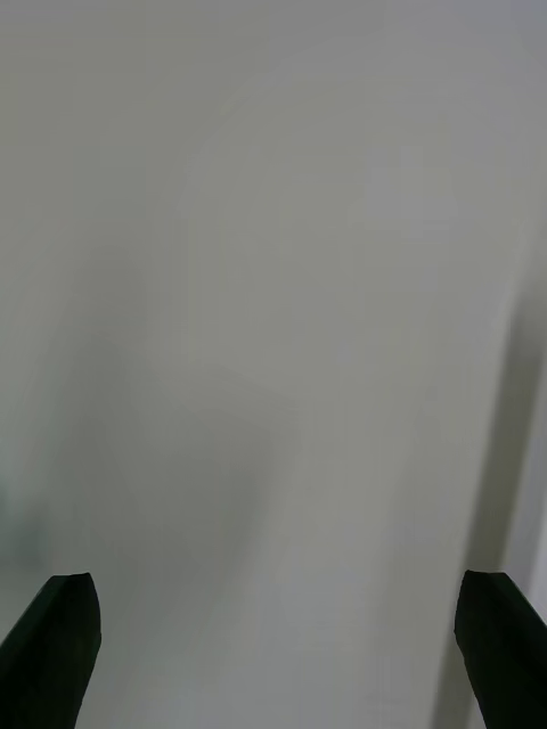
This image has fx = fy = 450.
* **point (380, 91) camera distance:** 23 cm
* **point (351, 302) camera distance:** 24 cm
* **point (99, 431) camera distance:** 25 cm
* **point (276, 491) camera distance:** 25 cm
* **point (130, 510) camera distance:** 25 cm
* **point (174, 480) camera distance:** 25 cm
